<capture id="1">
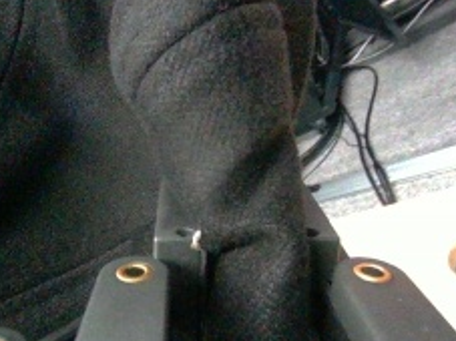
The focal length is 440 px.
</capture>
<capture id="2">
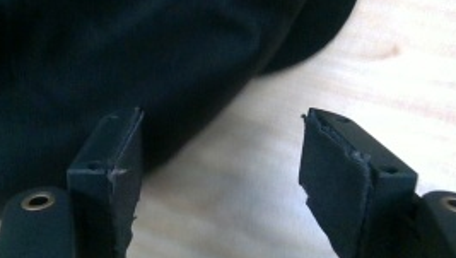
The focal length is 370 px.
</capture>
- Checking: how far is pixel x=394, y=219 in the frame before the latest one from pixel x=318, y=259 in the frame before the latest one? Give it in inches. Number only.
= 19
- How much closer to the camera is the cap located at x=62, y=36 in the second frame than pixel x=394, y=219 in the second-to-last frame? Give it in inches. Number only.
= 14
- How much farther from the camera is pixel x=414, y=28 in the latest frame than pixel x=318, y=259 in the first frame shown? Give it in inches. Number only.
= 5
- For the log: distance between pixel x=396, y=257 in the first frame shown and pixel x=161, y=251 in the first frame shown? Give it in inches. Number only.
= 18
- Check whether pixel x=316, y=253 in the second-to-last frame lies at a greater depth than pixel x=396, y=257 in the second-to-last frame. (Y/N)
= N.
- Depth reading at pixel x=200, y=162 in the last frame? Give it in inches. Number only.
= 7
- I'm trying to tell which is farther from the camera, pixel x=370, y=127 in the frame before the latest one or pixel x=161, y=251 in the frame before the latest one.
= pixel x=370, y=127 in the frame before the latest one
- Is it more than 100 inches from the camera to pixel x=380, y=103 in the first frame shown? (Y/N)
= N.
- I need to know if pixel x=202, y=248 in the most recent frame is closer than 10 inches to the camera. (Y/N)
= Y.
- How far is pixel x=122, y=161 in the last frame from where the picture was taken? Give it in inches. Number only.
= 3
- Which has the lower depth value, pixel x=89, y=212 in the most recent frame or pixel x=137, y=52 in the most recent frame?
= pixel x=89, y=212 in the most recent frame
